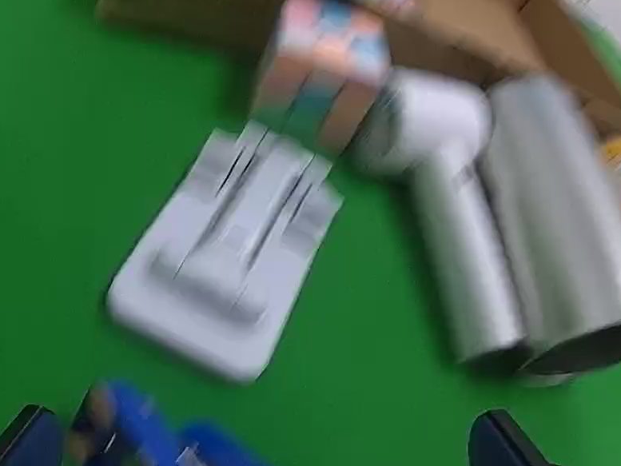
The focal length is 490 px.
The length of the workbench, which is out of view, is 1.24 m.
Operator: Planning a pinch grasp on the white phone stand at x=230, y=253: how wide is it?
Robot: about 6.6 centimeters
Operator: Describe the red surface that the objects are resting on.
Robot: The surface is not red; it is a plain, bright green.
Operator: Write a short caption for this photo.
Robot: Assorted objects lie on a bright green surface beside a cardboard box.
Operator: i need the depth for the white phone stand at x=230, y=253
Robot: about 19.1 centimeters
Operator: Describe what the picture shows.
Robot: A blurry close-up shows a flat white stand-like object, a multicoloured cube, silvery-white cylindrical items and something blue on a green surface, with a cardboard box at the top and dark gripper tips at the bottom corners.
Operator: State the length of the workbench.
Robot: 1.24 m
